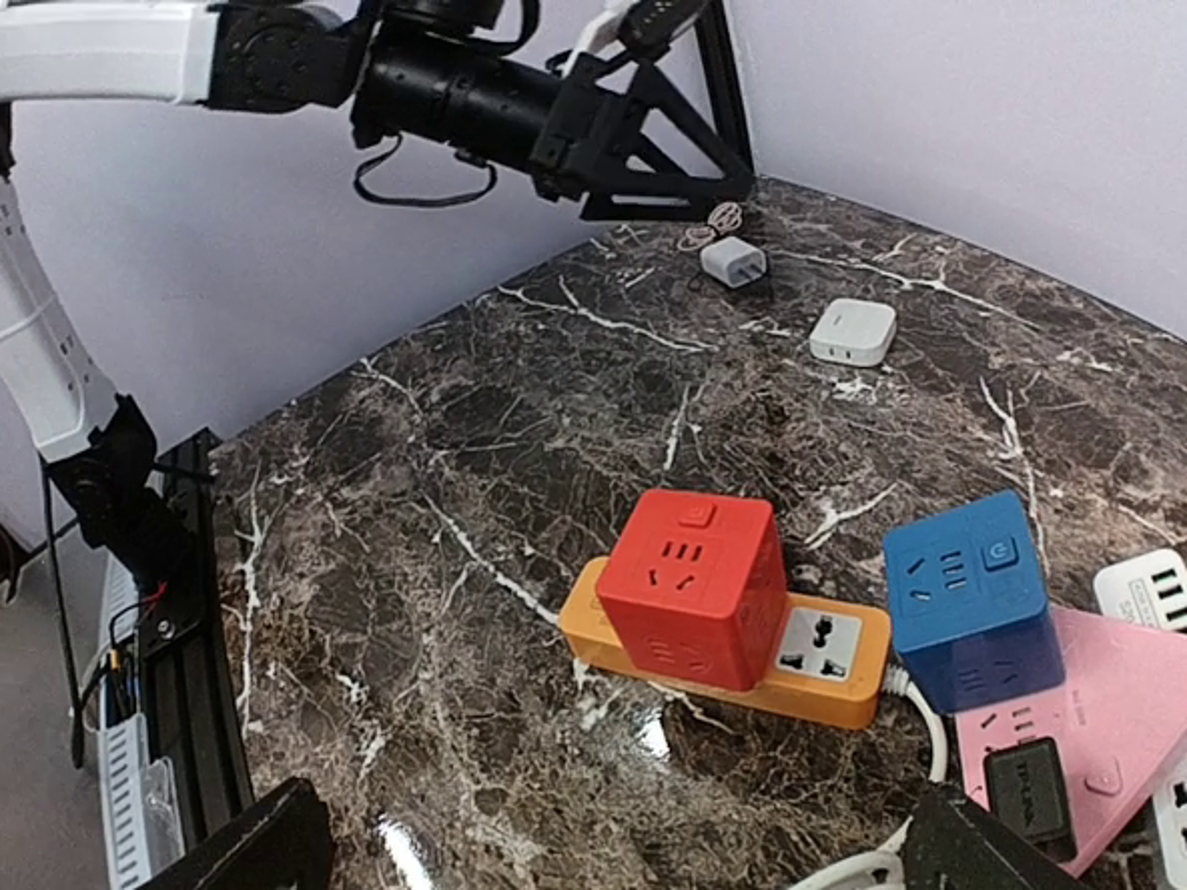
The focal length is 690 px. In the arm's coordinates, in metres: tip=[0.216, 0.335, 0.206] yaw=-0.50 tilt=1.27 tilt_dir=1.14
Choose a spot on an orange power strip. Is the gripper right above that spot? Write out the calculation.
Orange power strip: at (845, 702)
Going straight down, the gripper lands: below the picture
Gap right in the picture: about 0.059 m
Gap up in the picture: about 0.101 m
Picture right, in the arm's axes = (cos(yaw), sin(yaw)) = (cos(-0.50), sin(-0.50)) = (0.878, -0.479)
Picture up, in the arm's axes = (-sin(yaw), cos(yaw)) = (0.479, 0.878)
Move = gap right * picture right + gap up * picture up = 0.059 * (0.878, -0.479) + 0.101 * (0.479, 0.878) = (0.100, 0.060) m
Target = tip + move = (0.216, 0.335) + (0.100, 0.060) = (0.316, 0.395) m
Distance to move = sqrt(0.100^2 + 0.060^2) = 0.117 m
Lined up (within 0.02 m)? 0.117 >= 0.02, so no
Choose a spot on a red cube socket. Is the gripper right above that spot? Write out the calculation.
Red cube socket: at (692, 586)
Going straight down, the gripper lands: below the picture
Gap right in the picture: about 0.003 m
Gap up in the picture: about 0.127 m
Picture right, in the arm's axes = (cos(yaw), sin(yaw)) = (cos(-0.50), sin(-0.50)) = (0.878, -0.479)
Picture up, in the arm's axes = (-sin(yaw), cos(yaw)) = (0.479, 0.878)
Move = gap right * picture right + gap up * picture up = 0.003 * (0.878, -0.479) + 0.127 * (0.479, 0.878) = (0.063, 0.110) m
Target = tip + move = (0.216, 0.335) + (0.063, 0.110) = (0.279, 0.445) m
Distance to move = sqrt(0.063^2 + 0.110^2) = 0.127 m
Lined up (within 0.02 m)? 0.127 >= 0.02, so no
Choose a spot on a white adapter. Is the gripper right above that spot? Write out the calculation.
White adapter: at (853, 335)
Going straight down, the gripper lands: below the picture
Gap right in the picture: about 0.132 m
Gap up in the picture: about 0.384 m
Picture right, in the arm's axes = (cos(yaw), sin(yaw)) = (cos(-0.50), sin(-0.50)) = (0.878, -0.479)
Picture up, in the arm's axes = (-sin(yaw), cos(yaw)) = (0.479, 0.878)
Move = gap right * picture right + gap up * picture up = 0.132 * (0.878, -0.479) + 0.384 * (0.479, 0.878) = (0.300, 0.274) m
Target = tip + move = (0.216, 0.335) + (0.300, 0.274) = (0.516, 0.609) m
Distance to move = sqrt(0.300^2 + 0.274^2) = 0.406 m
Lined up (within 0.02 m)? 0.406 >= 0.02, so no
